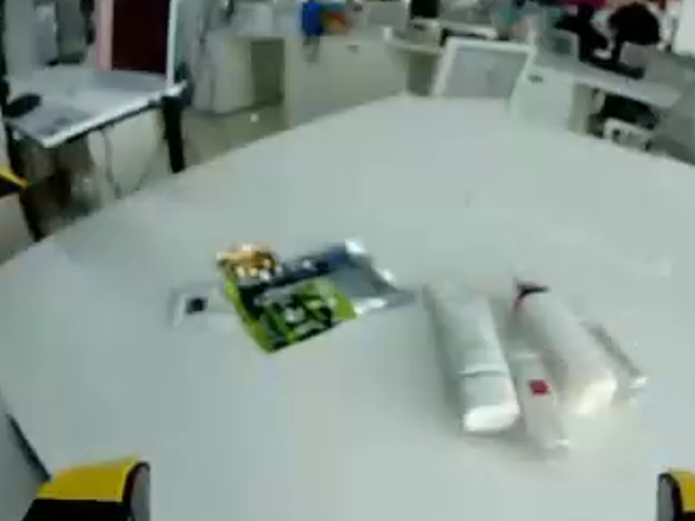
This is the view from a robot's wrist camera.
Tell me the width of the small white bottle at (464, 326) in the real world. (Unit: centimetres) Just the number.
4.6
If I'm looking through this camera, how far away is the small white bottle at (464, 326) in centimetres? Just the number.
37.7
